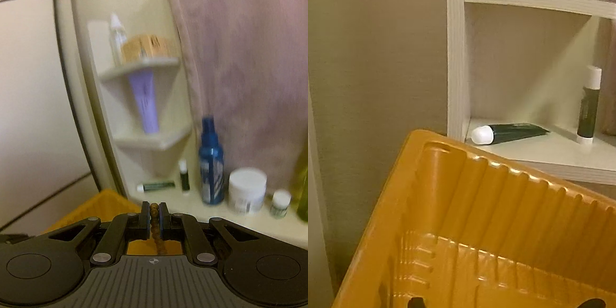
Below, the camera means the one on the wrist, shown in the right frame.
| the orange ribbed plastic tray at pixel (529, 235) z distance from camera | 0.27 meters |
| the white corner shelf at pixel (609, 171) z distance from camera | 0.31 meters |
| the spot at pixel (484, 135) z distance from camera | 0.32 meters |
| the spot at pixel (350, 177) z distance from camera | 0.45 meters |
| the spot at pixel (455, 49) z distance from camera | 0.28 meters |
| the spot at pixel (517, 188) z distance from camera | 0.27 meters |
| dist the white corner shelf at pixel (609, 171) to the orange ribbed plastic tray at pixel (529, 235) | 0.09 meters |
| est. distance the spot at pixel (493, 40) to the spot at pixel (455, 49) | 0.10 meters |
